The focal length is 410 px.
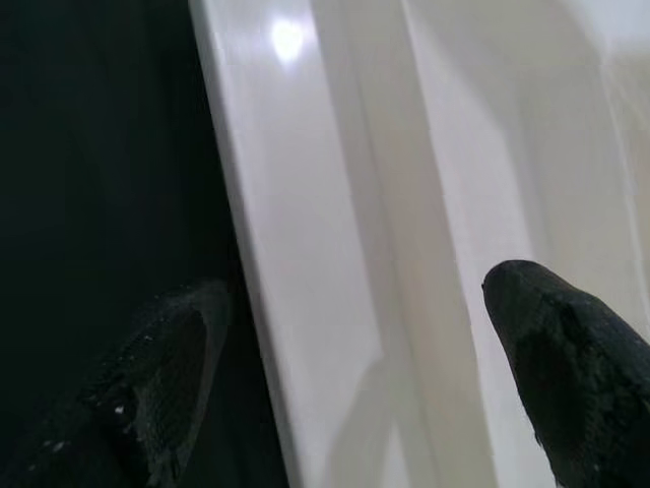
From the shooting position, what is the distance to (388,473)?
12.5 centimetres

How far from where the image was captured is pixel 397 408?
12.9 centimetres

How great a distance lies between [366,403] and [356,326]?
23 millimetres

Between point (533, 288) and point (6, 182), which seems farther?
point (6, 182)

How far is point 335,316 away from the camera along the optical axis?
0.123m

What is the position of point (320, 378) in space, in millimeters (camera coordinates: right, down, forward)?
(-2, 39, 117)

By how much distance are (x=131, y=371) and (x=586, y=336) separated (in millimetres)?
71

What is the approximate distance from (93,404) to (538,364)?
0.243ft

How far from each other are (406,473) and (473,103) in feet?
0.446

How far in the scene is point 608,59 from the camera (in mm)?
181

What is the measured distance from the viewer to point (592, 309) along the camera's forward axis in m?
0.068

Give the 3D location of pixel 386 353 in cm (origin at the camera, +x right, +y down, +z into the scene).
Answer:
(1.9, 3.5, 13.0)

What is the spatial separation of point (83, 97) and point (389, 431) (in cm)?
13.6

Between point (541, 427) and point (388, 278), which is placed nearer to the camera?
point (541, 427)

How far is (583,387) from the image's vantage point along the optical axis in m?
0.064

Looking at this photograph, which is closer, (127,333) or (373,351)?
(127,333)

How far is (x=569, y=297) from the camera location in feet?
0.236

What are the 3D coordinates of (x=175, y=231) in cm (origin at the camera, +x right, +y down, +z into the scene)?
(-4.7, -0.3, 12.7)

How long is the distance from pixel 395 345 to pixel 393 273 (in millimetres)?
23

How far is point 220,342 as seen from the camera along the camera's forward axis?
95 millimetres

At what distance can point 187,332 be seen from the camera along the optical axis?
76 mm
